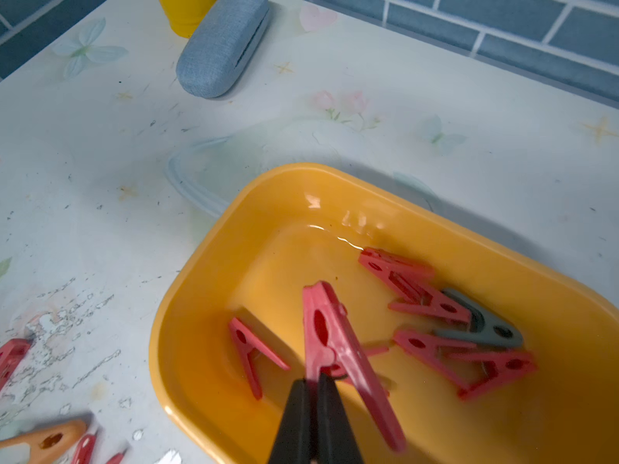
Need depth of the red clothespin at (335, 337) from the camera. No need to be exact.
Around 9 cm.
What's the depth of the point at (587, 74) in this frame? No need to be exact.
Around 29 cm.
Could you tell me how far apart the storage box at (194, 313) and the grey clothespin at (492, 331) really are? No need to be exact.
Around 21 cm.
